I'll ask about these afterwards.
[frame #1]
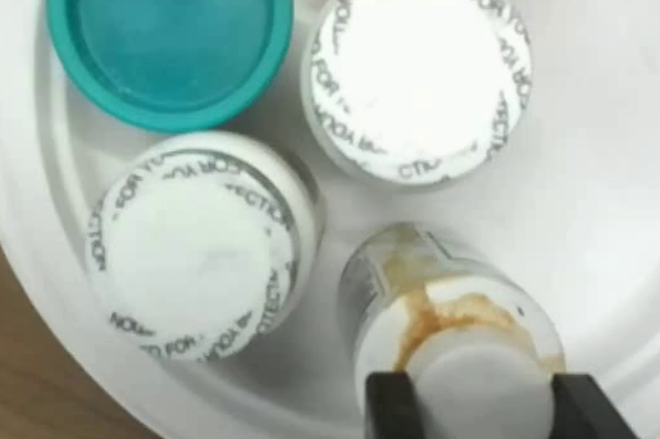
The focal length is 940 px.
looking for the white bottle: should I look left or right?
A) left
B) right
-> A
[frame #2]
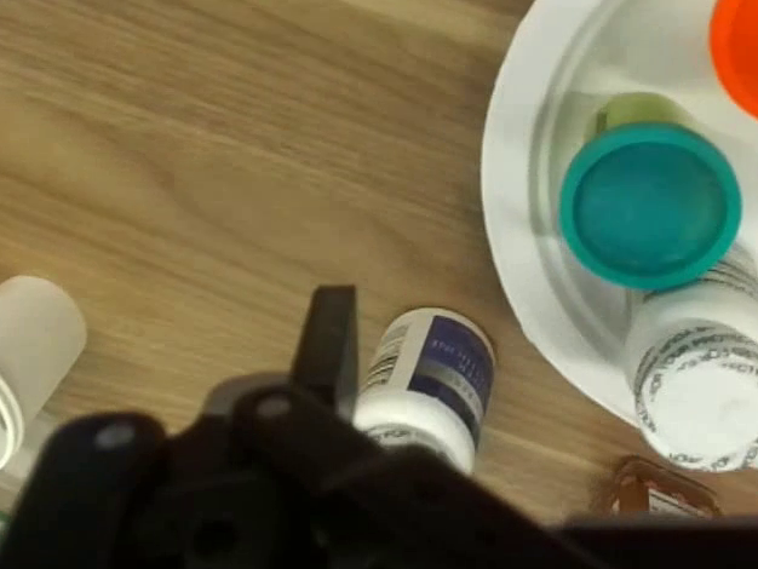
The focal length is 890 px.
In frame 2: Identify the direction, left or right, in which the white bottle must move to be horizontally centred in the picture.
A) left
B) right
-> A
